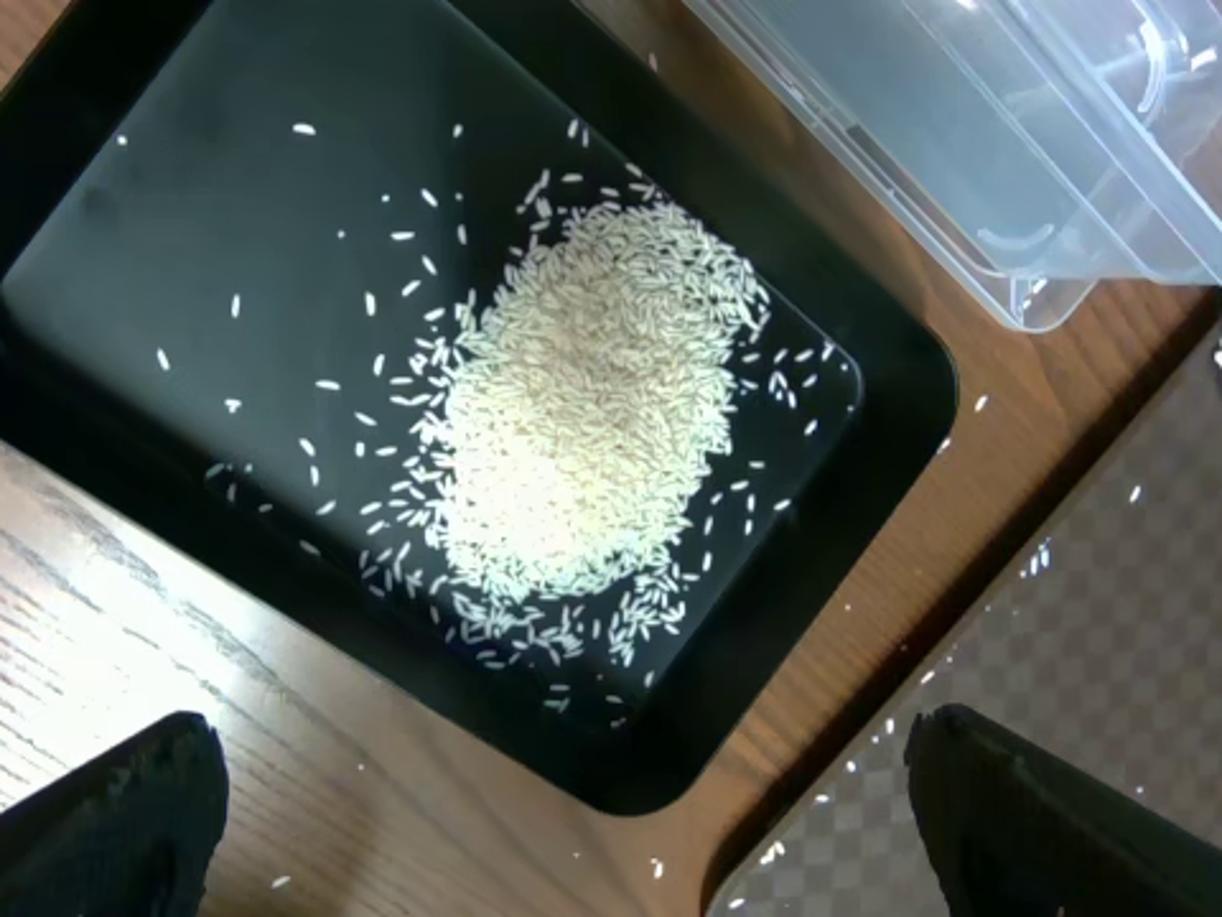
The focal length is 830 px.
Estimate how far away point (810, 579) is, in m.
0.282
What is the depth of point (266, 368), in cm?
26.0
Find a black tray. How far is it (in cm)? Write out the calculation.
Pixel: (133, 199)
Opposite edges: (30, 61), (846, 572)
Size in the image = sqrt((846 - 30)^2 + (572 - 61)^2) = 963 px
True size: about 27.5 cm
Depth = focal length * true size / size in the image = 830 * 27.5 / 963 = 23.7 cm
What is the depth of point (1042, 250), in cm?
28.6
